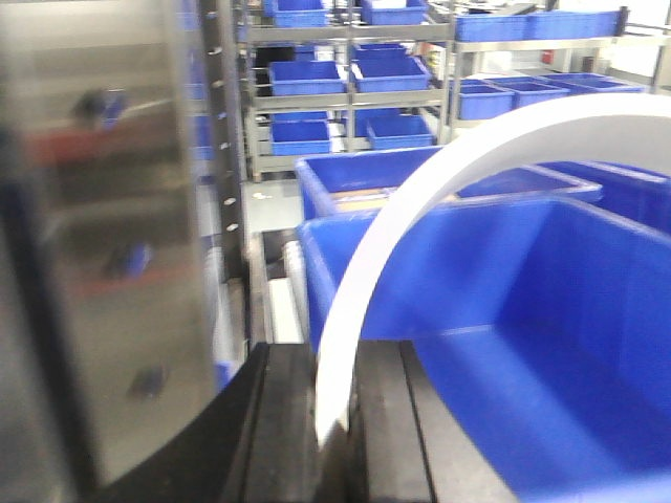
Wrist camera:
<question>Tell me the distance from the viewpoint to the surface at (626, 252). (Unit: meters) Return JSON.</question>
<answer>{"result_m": 0.498}</answer>
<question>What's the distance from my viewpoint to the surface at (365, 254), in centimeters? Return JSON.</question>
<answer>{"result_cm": 11.2}</answer>
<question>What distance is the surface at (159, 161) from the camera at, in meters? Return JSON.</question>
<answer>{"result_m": 0.159}</answer>
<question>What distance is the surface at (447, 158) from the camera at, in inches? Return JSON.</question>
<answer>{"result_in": 4.5}</answer>
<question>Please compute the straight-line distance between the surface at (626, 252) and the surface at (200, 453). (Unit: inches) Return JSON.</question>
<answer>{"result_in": 20.6}</answer>
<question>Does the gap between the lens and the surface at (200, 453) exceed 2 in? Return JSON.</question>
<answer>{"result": true}</answer>
